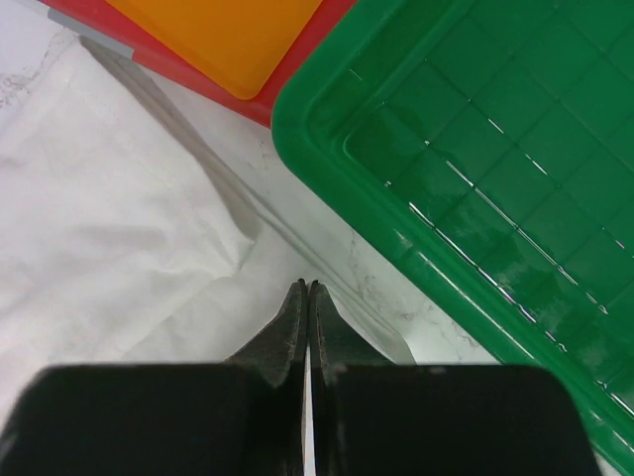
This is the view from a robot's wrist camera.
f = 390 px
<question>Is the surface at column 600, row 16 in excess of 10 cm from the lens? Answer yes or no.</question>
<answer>Yes</answer>
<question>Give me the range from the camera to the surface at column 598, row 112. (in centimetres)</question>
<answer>Approximately 16.7 cm</answer>
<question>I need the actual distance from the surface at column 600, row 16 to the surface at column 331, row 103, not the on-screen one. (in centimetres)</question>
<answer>Approximately 12.8 cm</answer>
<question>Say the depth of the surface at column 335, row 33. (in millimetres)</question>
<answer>Approximately 117 mm</answer>
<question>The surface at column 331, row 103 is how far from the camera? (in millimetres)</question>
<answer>Approximately 134 mm</answer>
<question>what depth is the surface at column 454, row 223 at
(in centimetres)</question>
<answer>Approximately 17.7 cm</answer>
